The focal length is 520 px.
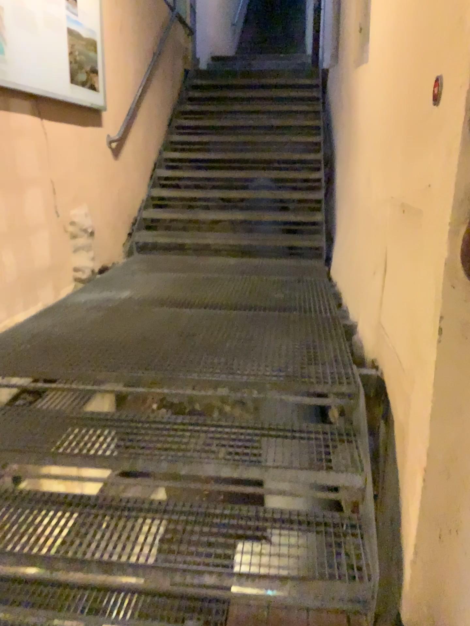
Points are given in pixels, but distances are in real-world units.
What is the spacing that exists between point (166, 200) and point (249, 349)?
114 inches

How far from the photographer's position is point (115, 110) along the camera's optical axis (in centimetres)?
416

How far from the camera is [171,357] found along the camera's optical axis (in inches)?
85.9

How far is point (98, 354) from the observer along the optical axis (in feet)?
7.17

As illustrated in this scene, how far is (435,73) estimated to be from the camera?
1280mm

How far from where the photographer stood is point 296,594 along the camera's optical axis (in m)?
1.51

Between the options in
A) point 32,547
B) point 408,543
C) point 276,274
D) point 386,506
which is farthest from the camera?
point 276,274

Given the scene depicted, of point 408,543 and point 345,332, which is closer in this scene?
point 408,543

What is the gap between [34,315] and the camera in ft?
9.02

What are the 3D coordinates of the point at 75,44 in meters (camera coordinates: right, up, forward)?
(-0.97, 1.62, 3.23)

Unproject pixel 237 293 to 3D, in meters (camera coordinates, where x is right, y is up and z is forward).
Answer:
(0.02, 0.08, 3.27)

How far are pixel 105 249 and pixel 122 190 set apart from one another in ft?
2.24

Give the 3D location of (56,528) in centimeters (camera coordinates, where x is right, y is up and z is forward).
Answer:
(-57, -71, 168)

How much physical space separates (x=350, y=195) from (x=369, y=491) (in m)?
2.31

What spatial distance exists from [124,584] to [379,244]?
1549 millimetres

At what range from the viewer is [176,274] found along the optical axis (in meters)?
3.78

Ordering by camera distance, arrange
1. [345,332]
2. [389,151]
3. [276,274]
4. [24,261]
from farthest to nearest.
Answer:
[276,274] > [24,261] > [345,332] > [389,151]

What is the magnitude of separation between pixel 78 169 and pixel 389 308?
7.85 feet

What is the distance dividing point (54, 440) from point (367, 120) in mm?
2414

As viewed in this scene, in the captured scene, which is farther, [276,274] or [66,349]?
[276,274]

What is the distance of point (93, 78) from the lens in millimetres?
3482

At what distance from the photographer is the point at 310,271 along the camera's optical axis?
3.93 m

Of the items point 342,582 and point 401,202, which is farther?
point 401,202
